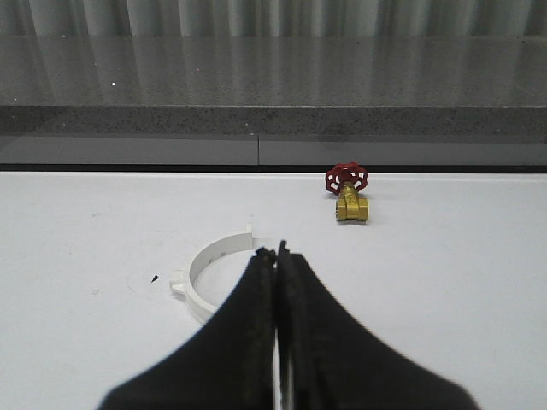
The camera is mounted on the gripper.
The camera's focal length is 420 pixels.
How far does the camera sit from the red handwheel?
Roughly 50.8cm.
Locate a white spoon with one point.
I don't see the white spoon anywhere in the frame.
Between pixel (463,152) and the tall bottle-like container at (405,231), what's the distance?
I don't see a tall bottle-like container.
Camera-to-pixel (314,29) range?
Its depth is about 107.8cm.
